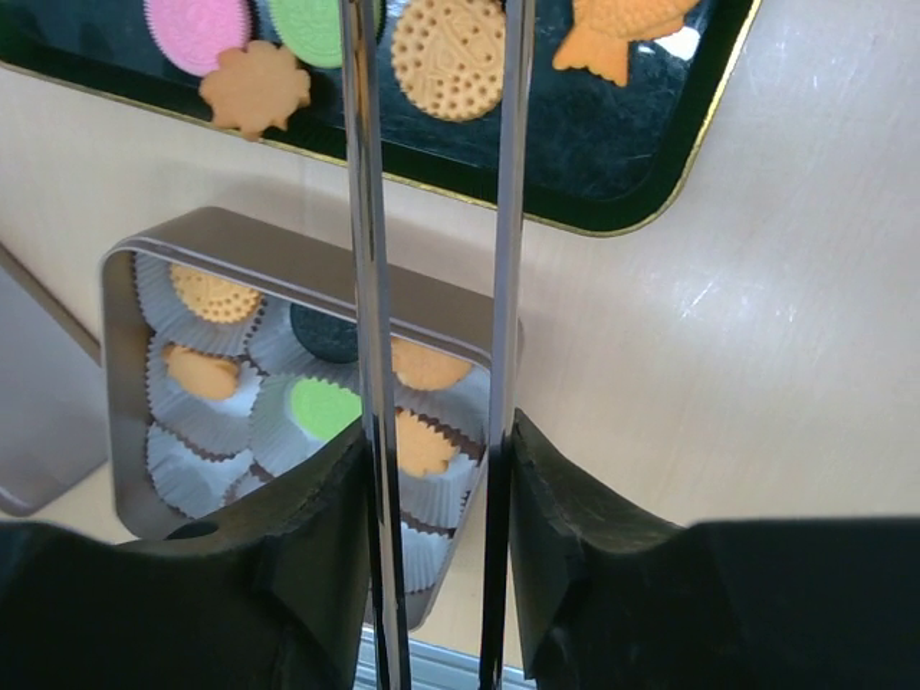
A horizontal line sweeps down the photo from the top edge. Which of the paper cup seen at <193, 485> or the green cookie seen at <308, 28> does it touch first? The green cookie
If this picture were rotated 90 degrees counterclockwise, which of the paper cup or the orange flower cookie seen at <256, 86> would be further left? The orange flower cookie
